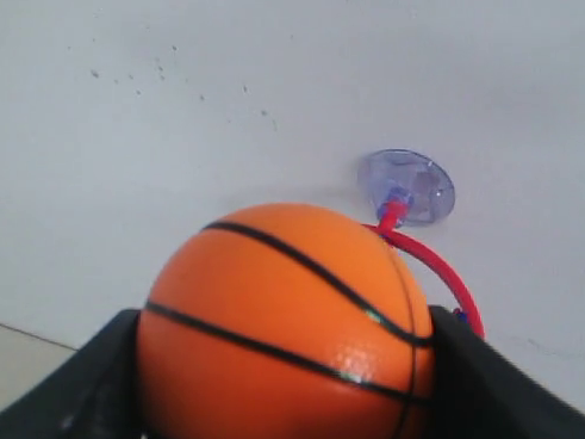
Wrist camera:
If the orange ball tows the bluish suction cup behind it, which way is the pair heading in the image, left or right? left
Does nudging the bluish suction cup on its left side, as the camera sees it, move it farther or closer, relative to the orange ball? farther
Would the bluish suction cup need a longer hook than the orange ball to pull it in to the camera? yes
